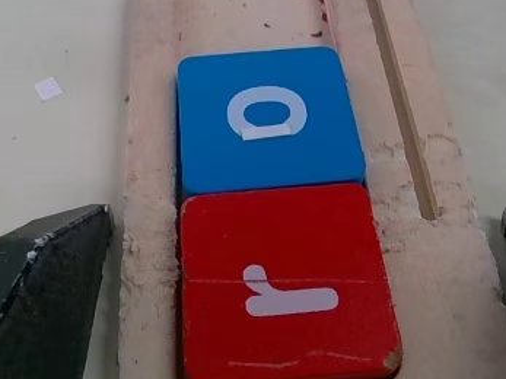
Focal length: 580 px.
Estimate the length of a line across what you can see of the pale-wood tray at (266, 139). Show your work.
Real size ≈ 6.1 cm
Opposite edges: (127, 139), (455, 139)
Apparent size = 455 - 127 = 328 px
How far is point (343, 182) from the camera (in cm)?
9.6
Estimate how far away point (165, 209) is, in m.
0.098
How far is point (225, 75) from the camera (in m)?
0.107
